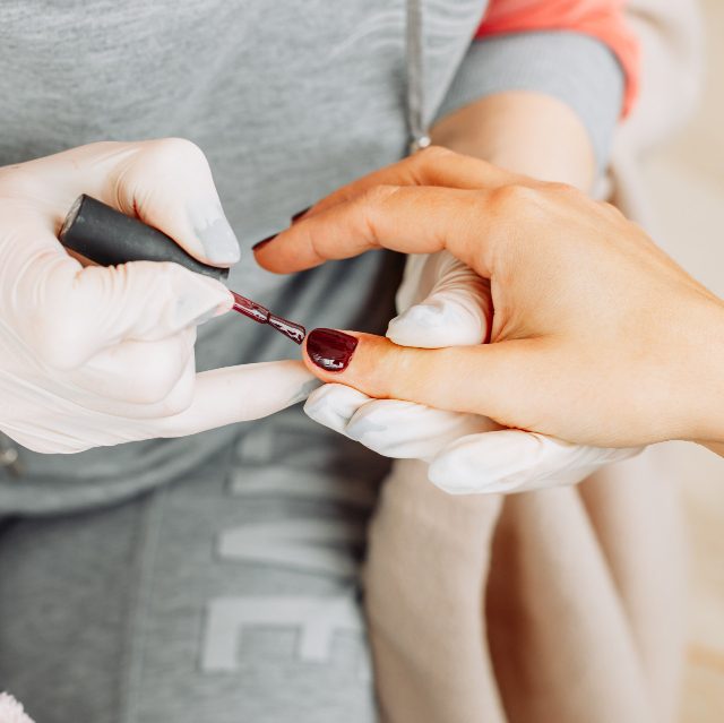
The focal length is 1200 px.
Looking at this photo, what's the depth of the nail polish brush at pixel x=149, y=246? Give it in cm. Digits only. 39.1
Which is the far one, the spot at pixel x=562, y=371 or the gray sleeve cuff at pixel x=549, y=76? gray sleeve cuff at pixel x=549, y=76
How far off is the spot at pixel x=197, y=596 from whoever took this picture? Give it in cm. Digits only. 51.9
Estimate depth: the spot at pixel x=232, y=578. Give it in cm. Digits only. 52.4
